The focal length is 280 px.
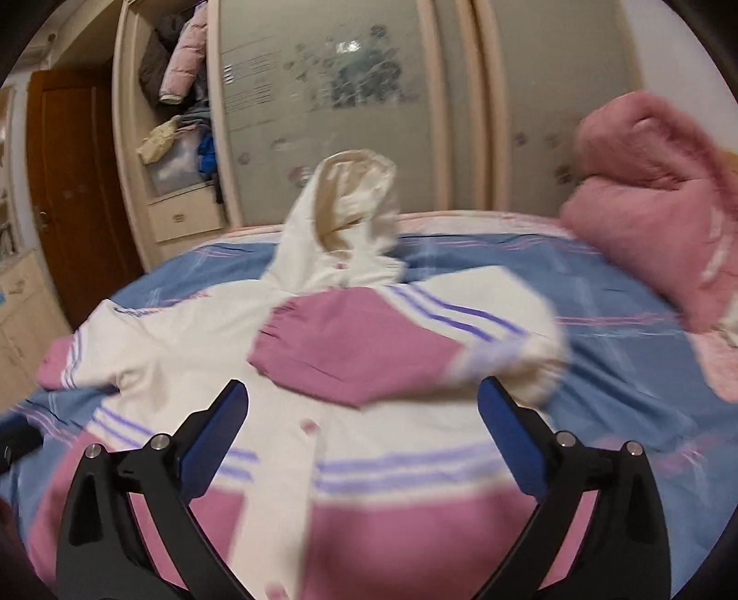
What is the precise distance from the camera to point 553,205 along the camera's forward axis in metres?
0.896

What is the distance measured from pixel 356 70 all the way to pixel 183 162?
821mm

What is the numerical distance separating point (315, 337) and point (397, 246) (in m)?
0.374

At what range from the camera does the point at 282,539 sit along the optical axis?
0.499 feet

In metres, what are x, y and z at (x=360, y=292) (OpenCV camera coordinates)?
(-0.006, -0.012, 0.397)

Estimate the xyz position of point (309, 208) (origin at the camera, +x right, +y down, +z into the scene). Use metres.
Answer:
(-0.098, -0.163, 0.480)

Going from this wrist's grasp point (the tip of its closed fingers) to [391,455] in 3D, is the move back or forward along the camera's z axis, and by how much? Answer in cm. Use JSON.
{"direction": "forward", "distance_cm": 8.9}

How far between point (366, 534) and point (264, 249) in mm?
697

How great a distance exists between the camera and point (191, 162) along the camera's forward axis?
95.5 cm

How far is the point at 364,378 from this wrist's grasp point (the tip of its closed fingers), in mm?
158

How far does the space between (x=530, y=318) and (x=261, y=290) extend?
15.39 inches

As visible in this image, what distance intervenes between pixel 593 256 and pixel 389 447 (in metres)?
0.722

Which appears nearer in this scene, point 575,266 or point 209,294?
point 209,294

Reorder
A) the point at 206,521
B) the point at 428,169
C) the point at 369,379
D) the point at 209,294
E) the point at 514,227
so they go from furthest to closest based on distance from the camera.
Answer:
the point at 428,169
the point at 514,227
the point at 209,294
the point at 369,379
the point at 206,521

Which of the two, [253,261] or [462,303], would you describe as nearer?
[462,303]

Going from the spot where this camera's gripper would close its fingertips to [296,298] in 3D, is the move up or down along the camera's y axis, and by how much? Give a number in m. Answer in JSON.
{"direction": "up", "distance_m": 0.040}

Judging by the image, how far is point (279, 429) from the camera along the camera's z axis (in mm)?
256

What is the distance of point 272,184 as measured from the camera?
3.110 feet

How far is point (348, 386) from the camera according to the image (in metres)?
0.282

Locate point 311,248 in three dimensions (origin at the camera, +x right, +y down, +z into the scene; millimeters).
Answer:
(-89, -88, 460)

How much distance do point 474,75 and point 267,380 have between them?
3.563 ft

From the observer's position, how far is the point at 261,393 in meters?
0.298

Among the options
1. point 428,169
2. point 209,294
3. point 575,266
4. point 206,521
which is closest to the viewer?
point 206,521

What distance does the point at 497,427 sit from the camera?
0.309 feet

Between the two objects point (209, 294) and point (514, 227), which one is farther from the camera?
point (514, 227)

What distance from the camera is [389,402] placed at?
272 millimetres

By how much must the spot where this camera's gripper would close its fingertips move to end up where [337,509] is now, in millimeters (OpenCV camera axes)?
(-23, 126, 49)
